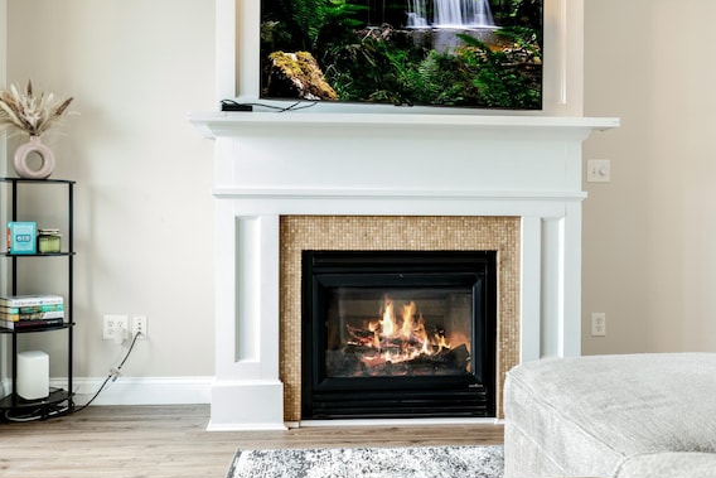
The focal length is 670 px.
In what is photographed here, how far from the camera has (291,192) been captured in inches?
108

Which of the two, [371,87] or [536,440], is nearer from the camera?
[536,440]

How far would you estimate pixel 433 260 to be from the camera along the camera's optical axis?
112 inches

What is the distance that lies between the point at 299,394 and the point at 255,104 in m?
1.23

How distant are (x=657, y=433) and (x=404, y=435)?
1.63 m

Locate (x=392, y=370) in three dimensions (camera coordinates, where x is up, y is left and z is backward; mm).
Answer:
(-570, -151, -2899)

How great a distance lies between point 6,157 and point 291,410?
1734mm

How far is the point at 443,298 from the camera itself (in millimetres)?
2909

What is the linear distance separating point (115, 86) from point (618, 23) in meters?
2.43

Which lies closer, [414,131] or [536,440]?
[536,440]

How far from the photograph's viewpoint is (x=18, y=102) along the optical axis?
2867 millimetres

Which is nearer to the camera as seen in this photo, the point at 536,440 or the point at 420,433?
the point at 536,440

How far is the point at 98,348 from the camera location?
125 inches

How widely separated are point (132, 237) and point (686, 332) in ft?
8.99

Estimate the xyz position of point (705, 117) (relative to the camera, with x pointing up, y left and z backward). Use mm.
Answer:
(601, -1724, -3273)

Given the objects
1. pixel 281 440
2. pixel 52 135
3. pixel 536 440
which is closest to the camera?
pixel 536 440

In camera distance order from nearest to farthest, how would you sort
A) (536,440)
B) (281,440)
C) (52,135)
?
(536,440) < (281,440) < (52,135)

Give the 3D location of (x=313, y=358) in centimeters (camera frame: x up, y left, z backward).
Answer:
(-51, 19, -284)

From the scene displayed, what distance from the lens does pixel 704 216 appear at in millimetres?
3282

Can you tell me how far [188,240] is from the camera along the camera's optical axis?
3169mm

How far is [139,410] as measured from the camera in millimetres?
3060

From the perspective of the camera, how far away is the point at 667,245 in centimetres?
328

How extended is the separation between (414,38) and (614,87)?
1124 millimetres
